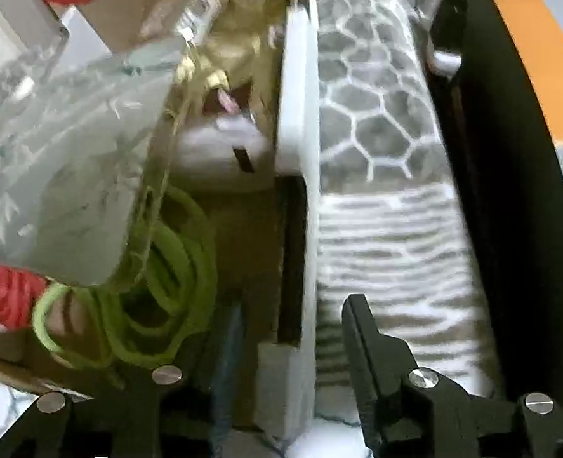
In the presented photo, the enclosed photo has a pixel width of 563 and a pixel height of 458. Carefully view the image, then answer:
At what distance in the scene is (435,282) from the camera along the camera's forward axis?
159mm

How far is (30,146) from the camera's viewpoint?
115 mm

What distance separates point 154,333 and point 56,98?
0.104 meters

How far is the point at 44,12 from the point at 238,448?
2.904 feet

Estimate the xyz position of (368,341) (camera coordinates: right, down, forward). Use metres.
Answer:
(0.021, 0.028, 0.093)

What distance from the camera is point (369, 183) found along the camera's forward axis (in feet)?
0.613

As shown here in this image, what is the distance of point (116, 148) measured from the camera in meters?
0.092

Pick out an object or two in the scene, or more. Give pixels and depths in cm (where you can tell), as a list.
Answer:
- green cord [170, 281]
- pouch [62, 173]: 9.9 cm
- orange box [551, 78]: 13.4 cm
- black-edged bin [475, 135]: 23.3 cm
- red cord [8, 294]

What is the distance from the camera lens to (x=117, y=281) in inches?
3.28

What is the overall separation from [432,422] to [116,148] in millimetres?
95

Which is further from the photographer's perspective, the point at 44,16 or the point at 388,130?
the point at 44,16

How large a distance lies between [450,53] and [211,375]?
1.554 ft

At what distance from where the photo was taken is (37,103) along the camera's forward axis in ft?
0.419

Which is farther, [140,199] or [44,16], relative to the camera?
[44,16]

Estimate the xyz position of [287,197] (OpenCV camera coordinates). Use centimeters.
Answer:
(0.2, -1.0, 12.4)

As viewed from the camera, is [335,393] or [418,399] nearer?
[418,399]

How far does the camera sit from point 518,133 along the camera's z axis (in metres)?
0.149

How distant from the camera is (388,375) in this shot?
80mm
